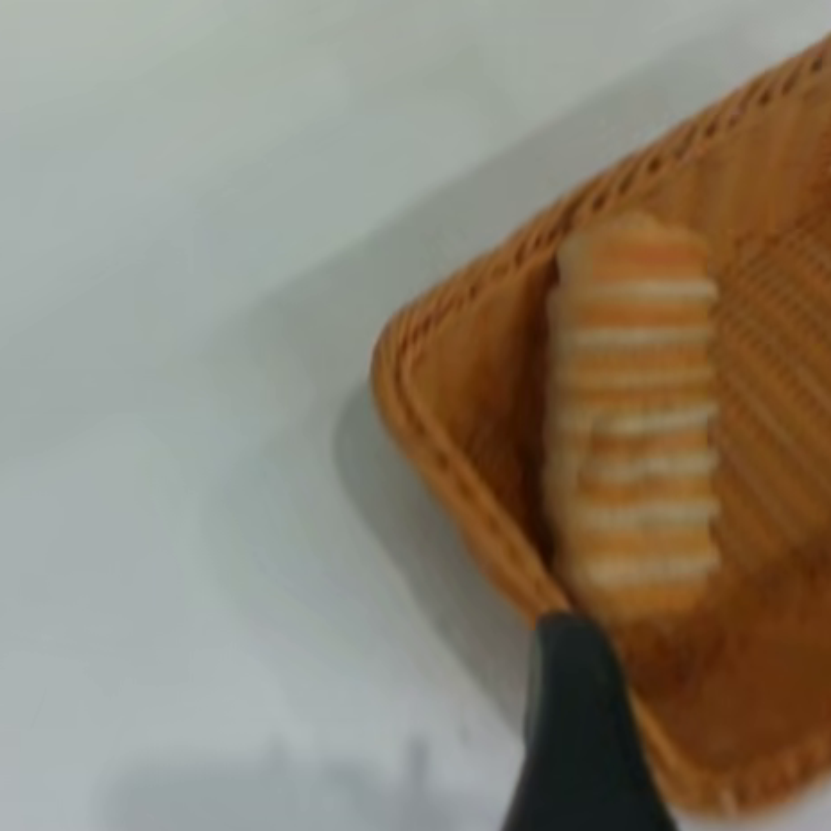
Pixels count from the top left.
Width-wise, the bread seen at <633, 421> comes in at 0.060m.
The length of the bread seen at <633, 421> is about 0.147m.
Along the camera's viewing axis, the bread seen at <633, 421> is 0.386m out.
